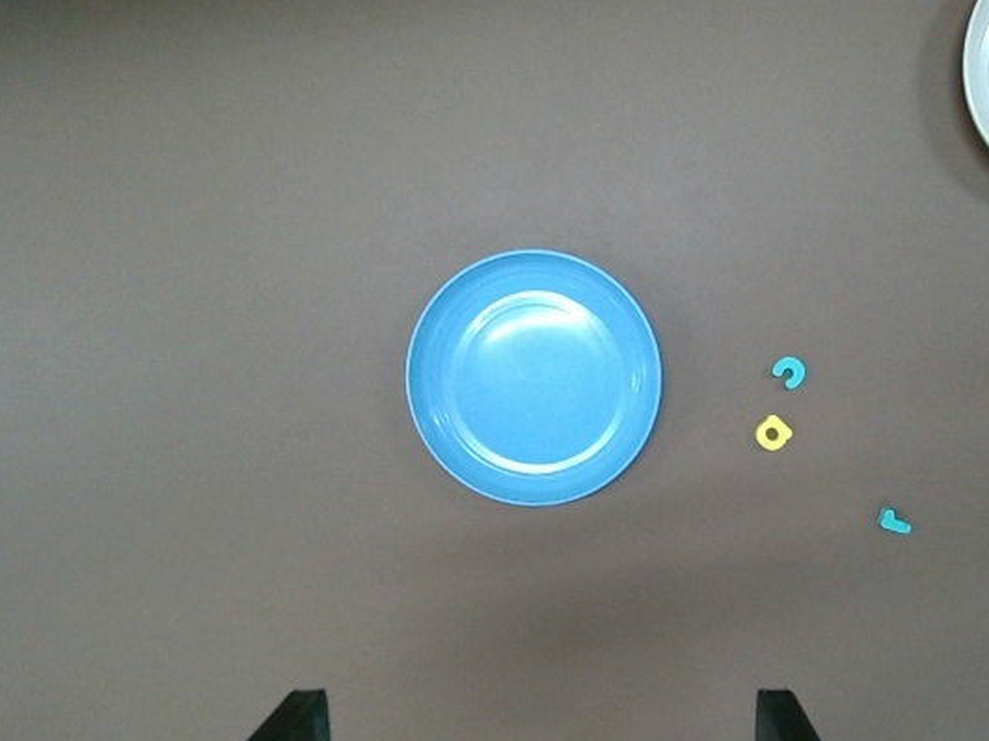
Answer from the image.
Would the blue plate make it through a 0.085 m-wide passage? True or false?

False

In this picture, how far from the camera is the blue plate? Tell me briefly.

The blue plate appears at a camera distance of 0.575 m.

